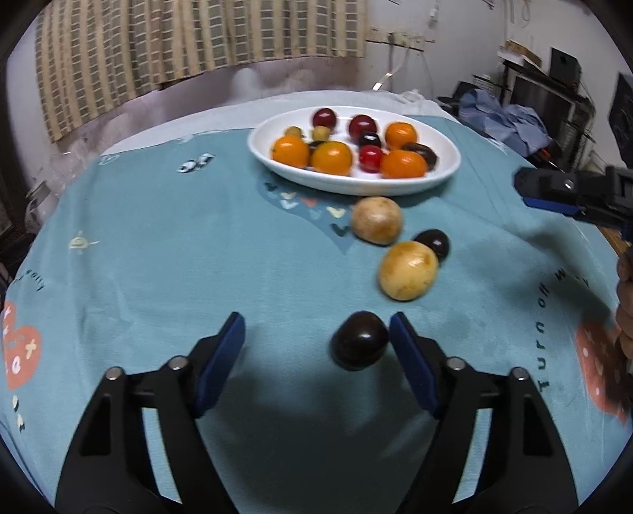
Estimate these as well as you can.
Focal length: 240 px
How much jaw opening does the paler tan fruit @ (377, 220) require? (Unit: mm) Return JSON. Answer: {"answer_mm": 40}
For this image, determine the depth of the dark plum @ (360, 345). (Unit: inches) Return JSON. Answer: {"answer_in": 4.5}
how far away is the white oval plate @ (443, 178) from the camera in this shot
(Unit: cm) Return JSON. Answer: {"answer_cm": 19.3}
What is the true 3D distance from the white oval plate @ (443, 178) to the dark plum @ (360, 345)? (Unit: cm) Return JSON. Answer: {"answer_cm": 16.7}
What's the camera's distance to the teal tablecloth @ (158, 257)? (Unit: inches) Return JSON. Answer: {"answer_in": 6.9}
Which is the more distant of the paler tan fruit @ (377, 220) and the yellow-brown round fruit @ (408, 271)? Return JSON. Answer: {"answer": "paler tan fruit"}
